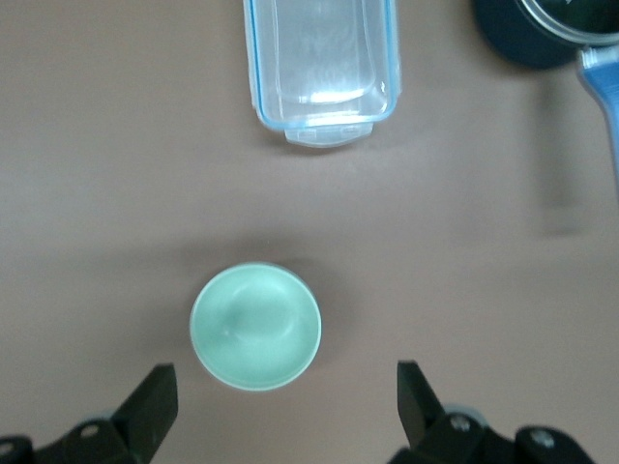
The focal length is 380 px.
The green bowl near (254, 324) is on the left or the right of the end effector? Left
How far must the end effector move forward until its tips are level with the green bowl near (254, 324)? 258 mm
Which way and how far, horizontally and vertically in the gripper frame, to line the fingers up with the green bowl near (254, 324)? 52 mm to the left, then 75 mm down
